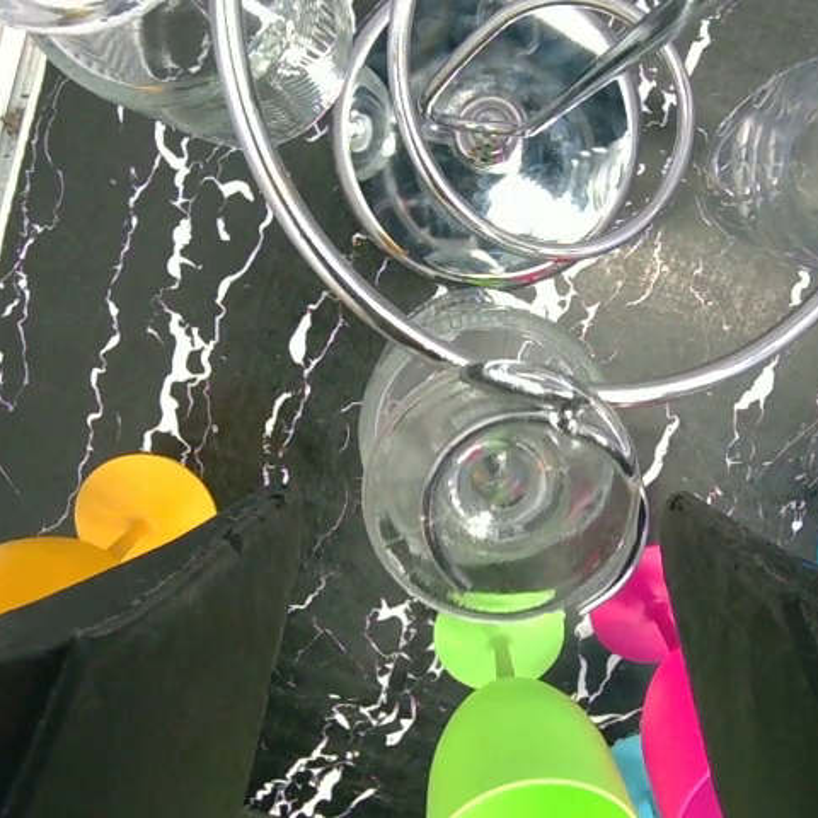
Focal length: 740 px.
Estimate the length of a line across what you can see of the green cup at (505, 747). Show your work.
True size ≈ 6.7 cm
Edges: (438, 747), (607, 747)
Apparent size = 607 - 438 = 169 px
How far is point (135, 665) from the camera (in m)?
0.08
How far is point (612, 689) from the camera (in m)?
0.44
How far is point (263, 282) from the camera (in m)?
0.37
